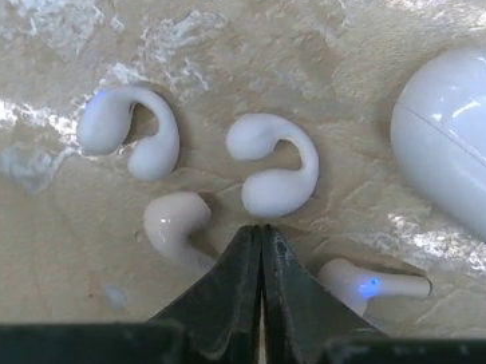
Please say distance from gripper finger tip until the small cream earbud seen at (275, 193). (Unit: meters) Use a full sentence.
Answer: The Euclidean distance from the gripper fingertips to the small cream earbud seen at (275, 193) is 0.020 meters.
